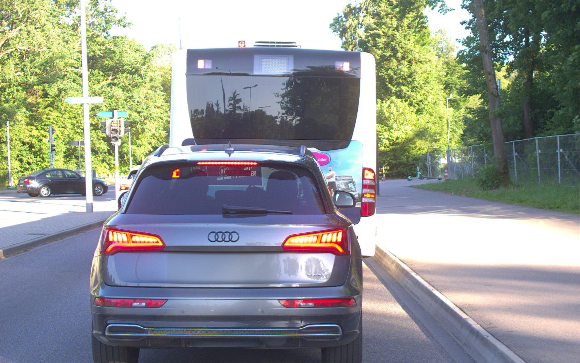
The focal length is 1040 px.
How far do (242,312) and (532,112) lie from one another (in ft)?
159

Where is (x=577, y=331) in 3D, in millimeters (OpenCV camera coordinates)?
(2297, 1208, 8220)

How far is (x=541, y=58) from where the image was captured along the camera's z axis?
4698 cm

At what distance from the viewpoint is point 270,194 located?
678 cm

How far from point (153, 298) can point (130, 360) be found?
677 millimetres

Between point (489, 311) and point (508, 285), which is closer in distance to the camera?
point (489, 311)

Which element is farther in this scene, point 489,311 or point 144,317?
point 489,311

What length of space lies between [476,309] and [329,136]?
3384mm

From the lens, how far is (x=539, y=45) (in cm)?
5313

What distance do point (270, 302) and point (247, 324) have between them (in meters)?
0.20

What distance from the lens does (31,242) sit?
1845 cm

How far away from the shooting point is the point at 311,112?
12.3 m

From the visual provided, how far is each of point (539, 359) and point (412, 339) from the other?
1.95 m

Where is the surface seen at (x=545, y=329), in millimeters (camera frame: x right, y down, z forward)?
(2092, 1226, 8412)

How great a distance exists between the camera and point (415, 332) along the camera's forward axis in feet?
30.7

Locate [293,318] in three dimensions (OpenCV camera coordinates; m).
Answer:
(0.04, 0.88, 6.52)

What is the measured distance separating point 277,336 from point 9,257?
1110 centimetres

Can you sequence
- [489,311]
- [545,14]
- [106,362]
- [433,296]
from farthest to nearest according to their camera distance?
[545,14], [433,296], [489,311], [106,362]

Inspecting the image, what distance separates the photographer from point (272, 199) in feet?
21.7

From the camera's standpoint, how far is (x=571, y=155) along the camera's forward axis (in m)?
40.3

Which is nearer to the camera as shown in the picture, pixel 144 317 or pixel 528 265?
pixel 144 317

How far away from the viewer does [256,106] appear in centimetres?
1241

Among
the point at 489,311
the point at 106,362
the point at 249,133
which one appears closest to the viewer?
the point at 106,362
